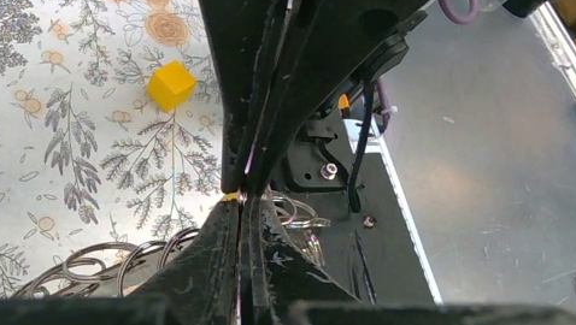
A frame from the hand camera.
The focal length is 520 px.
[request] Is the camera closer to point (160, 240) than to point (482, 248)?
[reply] yes
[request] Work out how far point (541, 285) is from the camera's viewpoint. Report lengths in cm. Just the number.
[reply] 50.4
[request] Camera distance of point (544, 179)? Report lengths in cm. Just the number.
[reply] 59.4
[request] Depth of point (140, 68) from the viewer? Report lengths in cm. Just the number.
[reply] 41.1
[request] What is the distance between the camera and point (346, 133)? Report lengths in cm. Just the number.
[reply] 47.5
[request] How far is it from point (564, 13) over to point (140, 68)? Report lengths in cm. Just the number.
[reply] 314.5
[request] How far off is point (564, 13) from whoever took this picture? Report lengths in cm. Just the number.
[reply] 296.8
